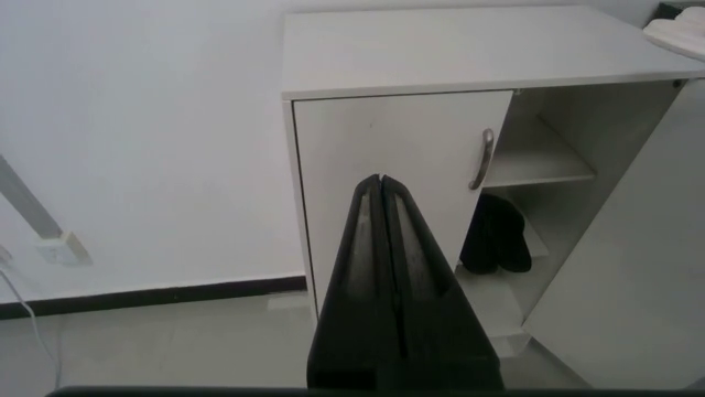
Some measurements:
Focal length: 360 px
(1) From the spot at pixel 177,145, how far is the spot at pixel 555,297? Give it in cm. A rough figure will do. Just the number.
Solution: 80
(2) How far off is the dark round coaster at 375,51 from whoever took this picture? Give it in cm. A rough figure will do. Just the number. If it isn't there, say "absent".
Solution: absent
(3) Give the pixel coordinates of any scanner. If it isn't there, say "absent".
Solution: absent
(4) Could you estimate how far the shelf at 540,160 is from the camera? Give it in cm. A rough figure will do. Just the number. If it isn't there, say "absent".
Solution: 61
